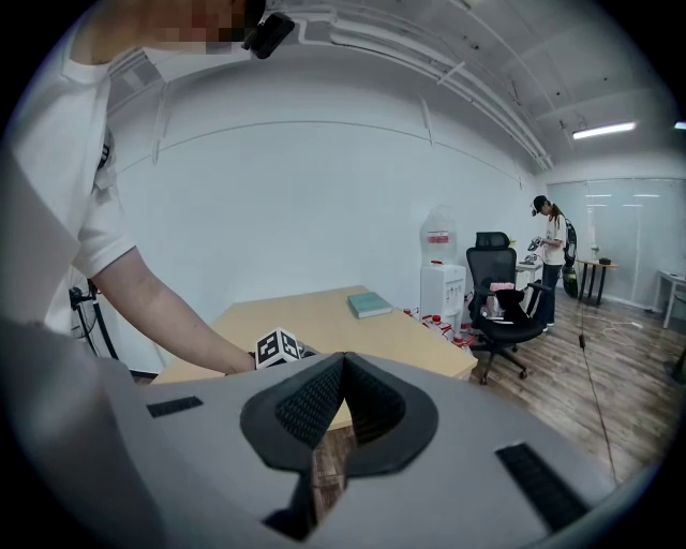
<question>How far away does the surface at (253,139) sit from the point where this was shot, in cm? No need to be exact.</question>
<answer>It's roughly 97 cm from the lens.</answer>
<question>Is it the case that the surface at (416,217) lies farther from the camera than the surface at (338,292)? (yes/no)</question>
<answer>yes</answer>
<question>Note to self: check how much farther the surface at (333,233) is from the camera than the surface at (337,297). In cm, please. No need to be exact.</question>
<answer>It's 17 cm farther away.</answer>
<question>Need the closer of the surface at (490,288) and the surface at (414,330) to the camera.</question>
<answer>Looks like the surface at (414,330).</answer>
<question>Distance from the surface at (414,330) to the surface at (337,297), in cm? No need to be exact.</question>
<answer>About 57 cm.</answer>
